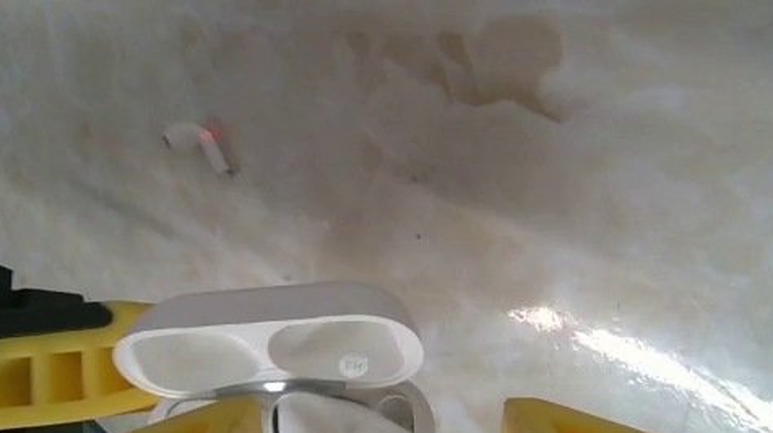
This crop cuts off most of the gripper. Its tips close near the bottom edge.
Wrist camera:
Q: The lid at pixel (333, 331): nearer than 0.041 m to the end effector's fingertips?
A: yes
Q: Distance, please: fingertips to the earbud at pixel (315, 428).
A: 0.030 m
